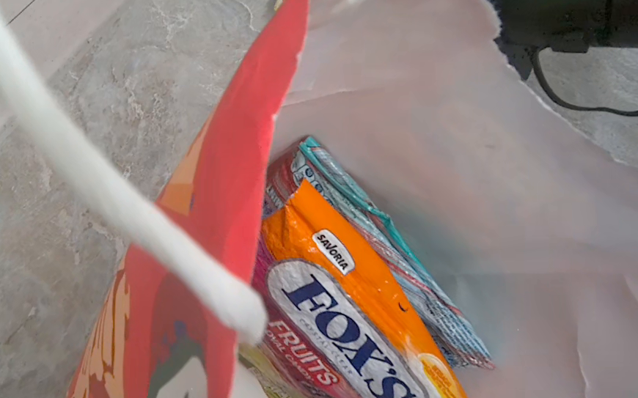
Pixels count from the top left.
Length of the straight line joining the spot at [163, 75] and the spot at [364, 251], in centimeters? ~36.2 centimeters
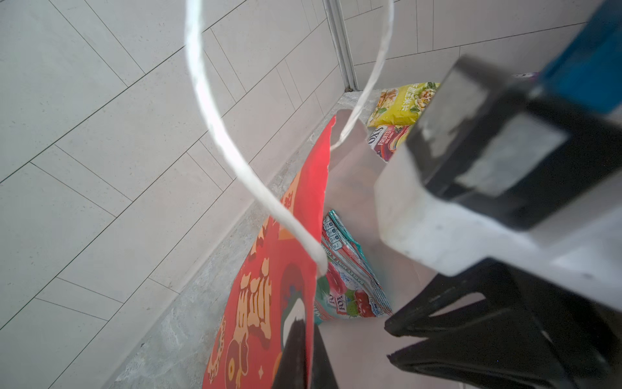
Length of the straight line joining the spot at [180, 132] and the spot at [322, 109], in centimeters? ~44.1 centimeters
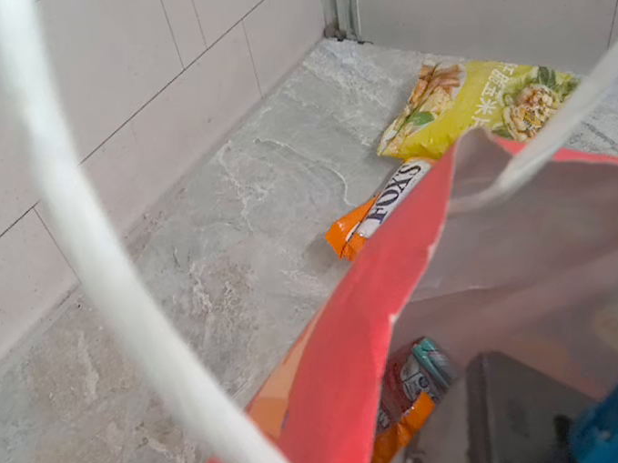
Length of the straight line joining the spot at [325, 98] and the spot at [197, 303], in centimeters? ~29.2 centimeters
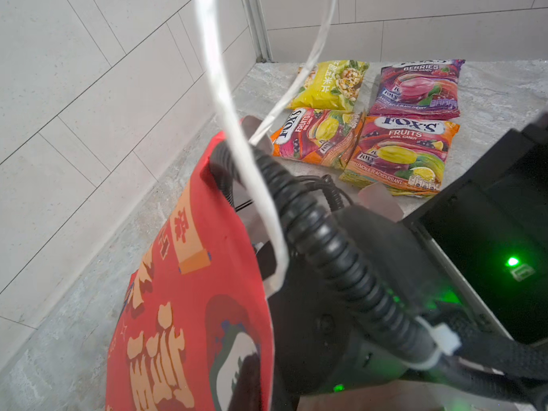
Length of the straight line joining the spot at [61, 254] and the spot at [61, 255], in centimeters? ~0.3 centimeters
